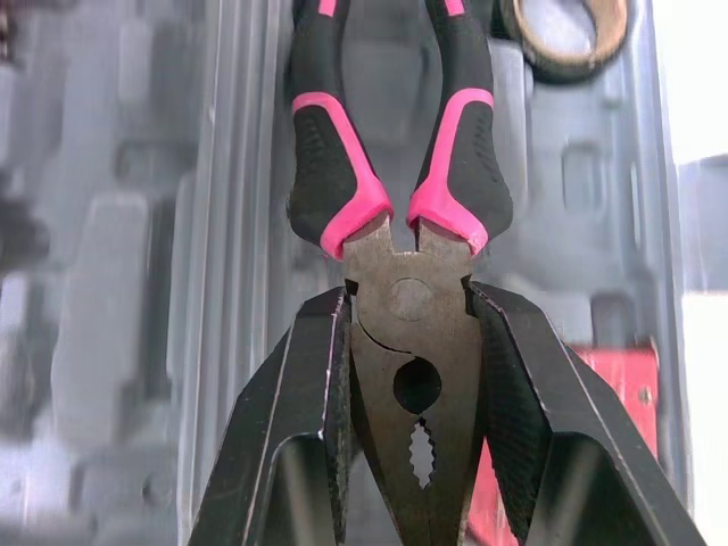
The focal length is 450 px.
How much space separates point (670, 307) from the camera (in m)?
0.126

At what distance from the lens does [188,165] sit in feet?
0.381

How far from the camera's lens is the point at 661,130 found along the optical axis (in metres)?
0.133

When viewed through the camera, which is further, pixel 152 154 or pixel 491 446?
pixel 152 154

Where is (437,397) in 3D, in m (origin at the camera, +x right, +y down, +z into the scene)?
(0.013, 0.022, 0.079)

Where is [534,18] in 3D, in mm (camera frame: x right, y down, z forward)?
(52, -78, 135)

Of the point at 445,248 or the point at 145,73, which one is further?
the point at 145,73

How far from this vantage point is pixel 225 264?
110mm

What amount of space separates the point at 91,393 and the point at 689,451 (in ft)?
0.515

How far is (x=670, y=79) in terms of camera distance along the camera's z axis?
136 mm

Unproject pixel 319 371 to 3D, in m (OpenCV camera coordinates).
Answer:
(-0.007, 0.014, 0.066)

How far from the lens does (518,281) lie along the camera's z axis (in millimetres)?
124

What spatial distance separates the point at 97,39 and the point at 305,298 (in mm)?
91

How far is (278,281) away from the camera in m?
0.111

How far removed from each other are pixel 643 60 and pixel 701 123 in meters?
0.026

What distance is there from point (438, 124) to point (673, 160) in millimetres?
78

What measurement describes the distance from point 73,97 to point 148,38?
0.084 ft

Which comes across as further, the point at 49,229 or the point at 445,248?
the point at 49,229

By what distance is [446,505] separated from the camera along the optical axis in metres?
0.075

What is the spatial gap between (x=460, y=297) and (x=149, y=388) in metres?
0.078

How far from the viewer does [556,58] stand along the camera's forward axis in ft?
0.437
